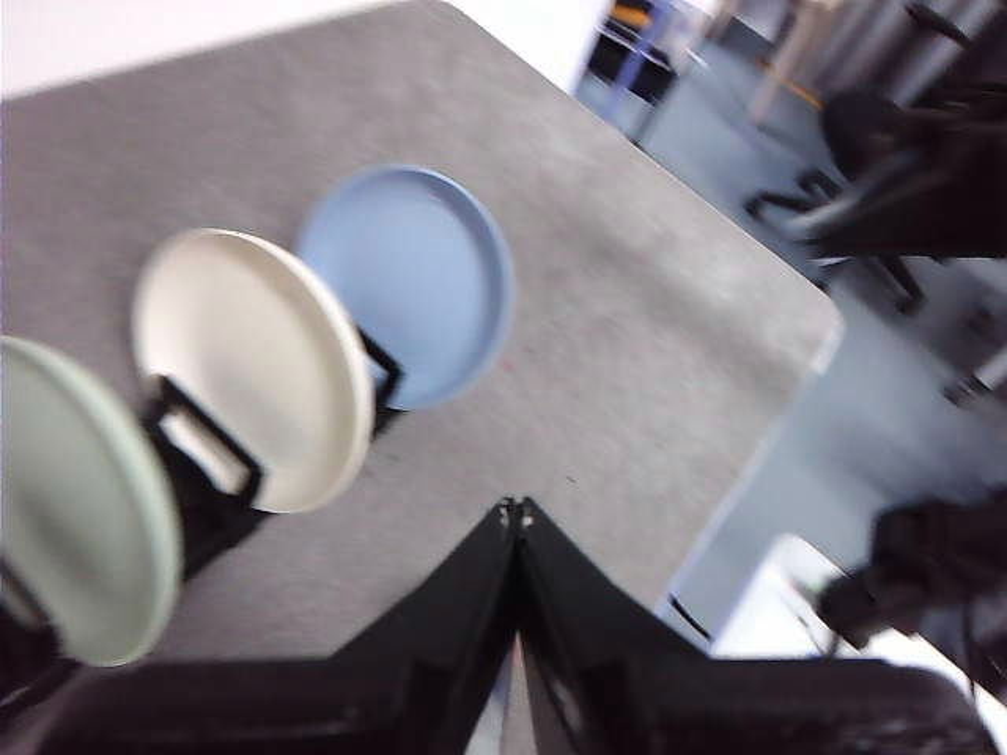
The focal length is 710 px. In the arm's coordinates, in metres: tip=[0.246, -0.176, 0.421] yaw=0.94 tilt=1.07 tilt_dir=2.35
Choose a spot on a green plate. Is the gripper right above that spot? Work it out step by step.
Green plate: pixel (71, 504)
Spot straight below the gripper: below the image
Offset right in the image ~ -0.171 m
Offset up in the image ~ 0.138 m
Image right, in the arm's axes = (cos(yaw), sin(yaw)) = (cos(0.94), sin(0.94)) = (0.590, 0.808)
Image up, in the arm's axes = (-sin(yaw), cos(yaw)) = (-0.808, 0.590)
Move = offset right * image right + offset up * image up = -0.171 * (0.590, 0.808) + 0.138 * (-0.808, 0.590) = (-0.212, -0.057) m
Target = tip + move = (0.246, -0.176) + (-0.212, -0.057) = (0.034, -0.233) m
Length of the move = sqrt((-0.212)**2 + (-0.057)**2) = 0.220 m
Lined up (within 0.02 m)? 0.220 >= 0.02, so no
